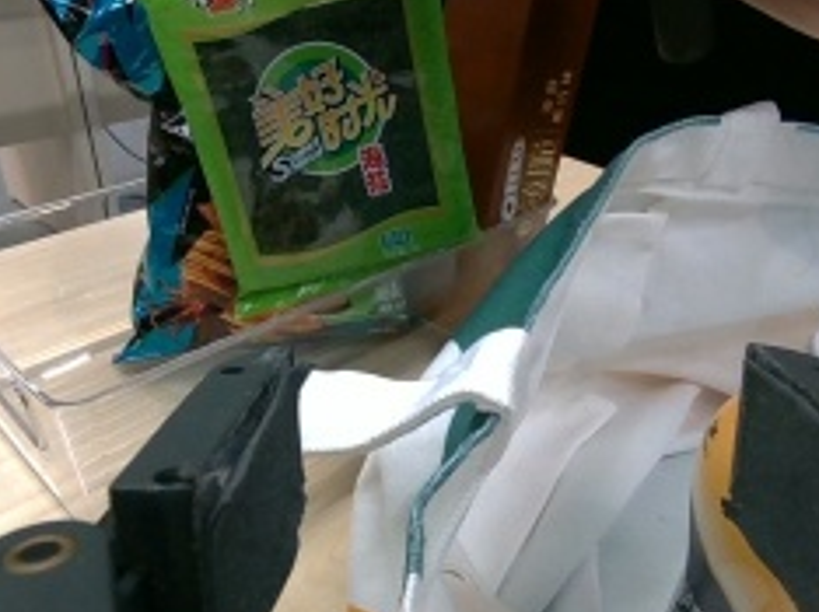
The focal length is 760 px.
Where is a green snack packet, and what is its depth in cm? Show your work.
Pixel: (295, 26)
Endpoints: (187, 120), (442, 32)
Size in the image = sqrt((442 - 187)**2 + (120 - 32)**2) = 270 px
Actual size ~ 10.6 cm
Depth = focal length * actual size / size in the image = 760 * 10.6 / 270 = 29.8 cm
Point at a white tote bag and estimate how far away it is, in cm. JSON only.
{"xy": [523, 491], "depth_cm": 30.3}
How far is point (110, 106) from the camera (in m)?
1.590
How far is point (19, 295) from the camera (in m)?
0.433
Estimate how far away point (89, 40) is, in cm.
31.7
